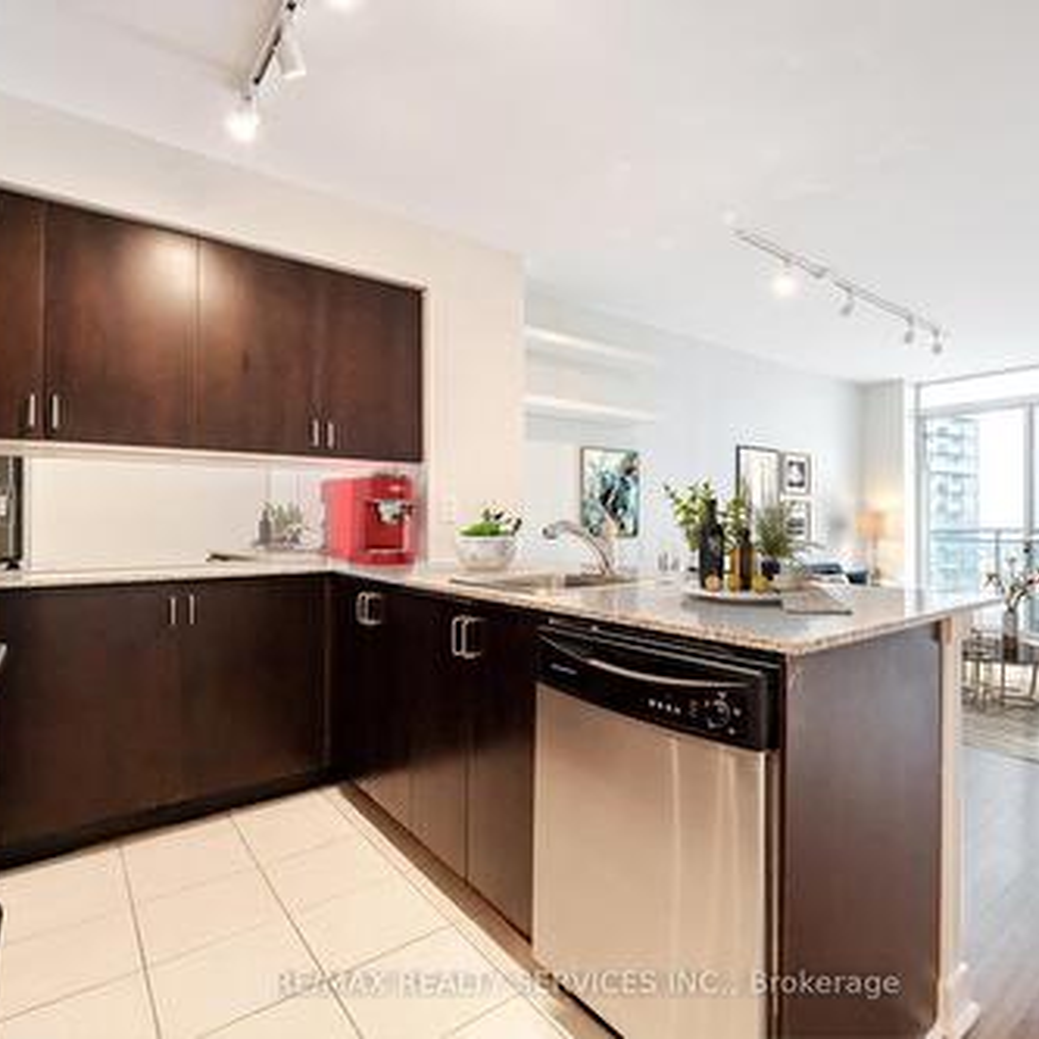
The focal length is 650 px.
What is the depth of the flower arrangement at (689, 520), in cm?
190.5
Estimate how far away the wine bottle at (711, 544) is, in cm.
182.2
